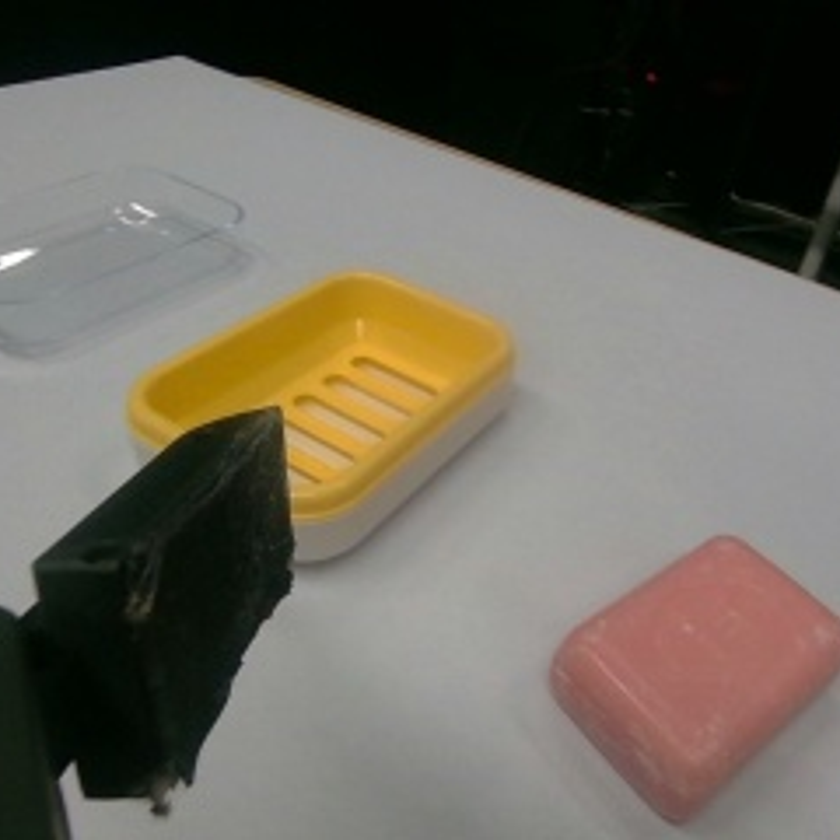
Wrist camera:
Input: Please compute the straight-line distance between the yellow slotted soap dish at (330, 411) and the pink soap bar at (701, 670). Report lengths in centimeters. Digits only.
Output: 16.9
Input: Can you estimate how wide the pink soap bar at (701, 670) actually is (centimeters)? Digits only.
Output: 5.2
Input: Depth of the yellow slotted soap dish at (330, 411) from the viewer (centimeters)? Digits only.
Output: 29.8
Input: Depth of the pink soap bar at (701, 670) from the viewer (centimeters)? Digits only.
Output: 20.2
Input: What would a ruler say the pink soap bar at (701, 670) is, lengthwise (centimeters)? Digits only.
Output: 7.6
